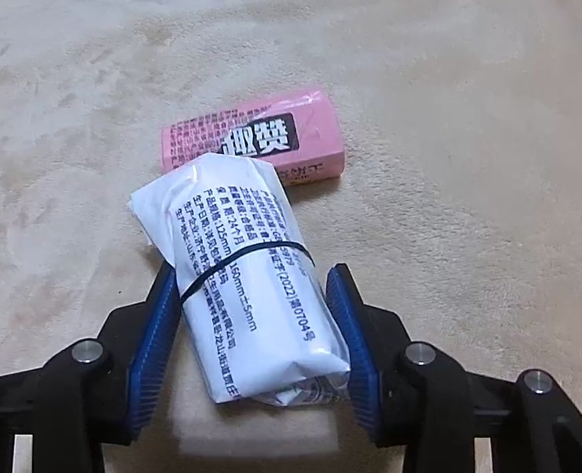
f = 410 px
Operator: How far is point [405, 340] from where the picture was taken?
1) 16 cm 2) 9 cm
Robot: 2)
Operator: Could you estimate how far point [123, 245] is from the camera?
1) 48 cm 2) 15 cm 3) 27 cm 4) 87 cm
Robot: 2)
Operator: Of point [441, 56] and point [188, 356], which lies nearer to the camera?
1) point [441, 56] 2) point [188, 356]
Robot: 2)
